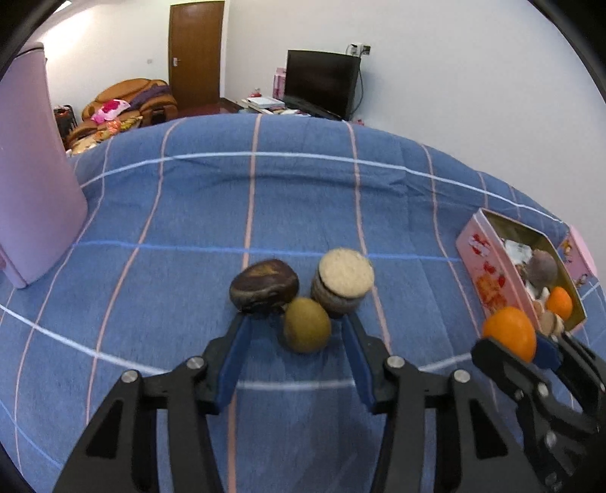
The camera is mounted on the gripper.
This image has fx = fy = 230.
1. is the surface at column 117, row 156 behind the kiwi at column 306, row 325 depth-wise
yep
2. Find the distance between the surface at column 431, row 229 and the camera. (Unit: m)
approx. 0.201 meters
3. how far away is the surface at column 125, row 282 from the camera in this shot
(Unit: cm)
approx. 13.1 centimeters
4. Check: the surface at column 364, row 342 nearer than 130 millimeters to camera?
yep
